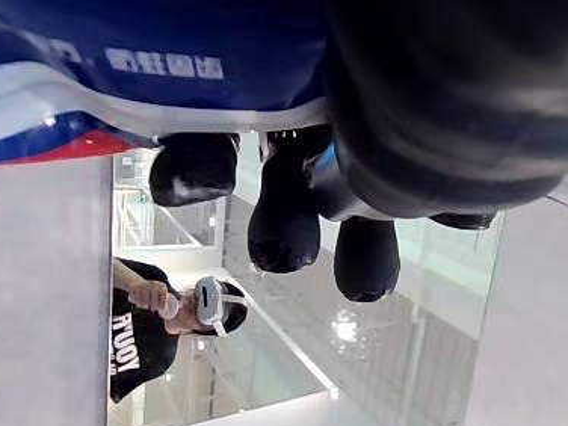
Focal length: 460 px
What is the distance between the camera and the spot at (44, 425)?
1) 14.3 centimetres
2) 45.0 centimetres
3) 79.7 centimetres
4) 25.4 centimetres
2) 45.0 centimetres
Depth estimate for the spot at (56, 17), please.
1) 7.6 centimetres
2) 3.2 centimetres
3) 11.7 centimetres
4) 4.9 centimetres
1) 7.6 centimetres
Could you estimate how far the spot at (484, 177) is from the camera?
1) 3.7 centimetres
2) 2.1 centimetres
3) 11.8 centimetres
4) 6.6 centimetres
4) 6.6 centimetres
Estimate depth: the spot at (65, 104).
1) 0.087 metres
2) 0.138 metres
1) 0.087 metres
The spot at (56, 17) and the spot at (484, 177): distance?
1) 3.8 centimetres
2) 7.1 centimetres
2) 7.1 centimetres
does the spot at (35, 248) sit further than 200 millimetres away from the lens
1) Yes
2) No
1) Yes
